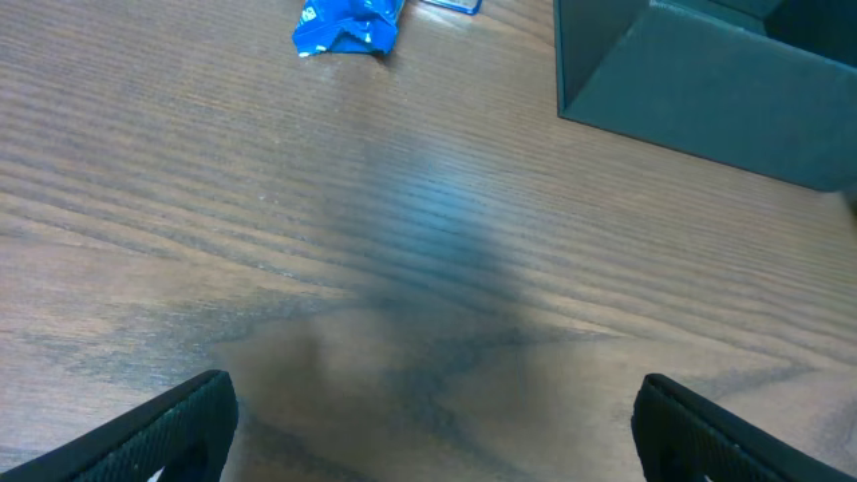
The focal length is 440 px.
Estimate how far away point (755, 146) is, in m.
0.255
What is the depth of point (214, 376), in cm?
8.9
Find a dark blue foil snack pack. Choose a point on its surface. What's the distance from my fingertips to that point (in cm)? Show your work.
Where the fingertips would meet: pixel (427, 395), depth ~ 9.5 cm
Dark blue foil snack pack: pixel (343, 26), depth ~ 22.9 cm
Ahead = object depth - fingertip depth = 22.9 - 9.5 = 13.4 cm
Right of the fingertips ~ -4.6 cm
Down from the fingertips ~ -14.8 cm
Straight-line distance = sqrt(ahead**2 + right**2 + down**2) = sqrt(13.4**2 + (-4.6)**2 + (-14.8)**2) = 20.5 cm
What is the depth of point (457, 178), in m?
0.219
